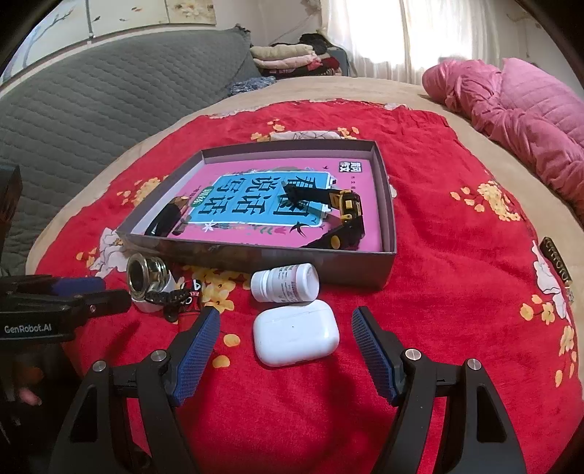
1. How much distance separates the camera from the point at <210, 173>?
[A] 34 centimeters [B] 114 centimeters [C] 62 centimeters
A
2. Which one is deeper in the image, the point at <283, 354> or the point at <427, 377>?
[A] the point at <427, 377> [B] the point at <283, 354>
B
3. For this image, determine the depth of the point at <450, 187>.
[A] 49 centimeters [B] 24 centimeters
B
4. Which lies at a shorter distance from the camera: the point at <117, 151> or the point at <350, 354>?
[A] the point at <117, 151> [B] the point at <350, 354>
B
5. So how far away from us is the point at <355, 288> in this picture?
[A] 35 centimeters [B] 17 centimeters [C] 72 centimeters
B
